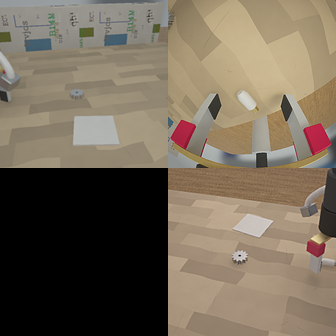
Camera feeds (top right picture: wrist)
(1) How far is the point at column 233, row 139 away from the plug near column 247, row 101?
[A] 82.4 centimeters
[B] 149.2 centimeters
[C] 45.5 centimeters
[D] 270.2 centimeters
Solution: [D]
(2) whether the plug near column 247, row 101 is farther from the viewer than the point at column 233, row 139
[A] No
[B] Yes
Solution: [A]
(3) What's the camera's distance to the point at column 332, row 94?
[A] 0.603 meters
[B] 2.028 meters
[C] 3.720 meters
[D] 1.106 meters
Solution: [D]
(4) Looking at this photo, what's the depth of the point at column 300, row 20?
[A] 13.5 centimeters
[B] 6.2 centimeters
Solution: [B]
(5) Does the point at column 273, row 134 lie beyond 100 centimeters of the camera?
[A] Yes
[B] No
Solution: [A]
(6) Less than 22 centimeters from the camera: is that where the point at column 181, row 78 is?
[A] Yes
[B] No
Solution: [A]
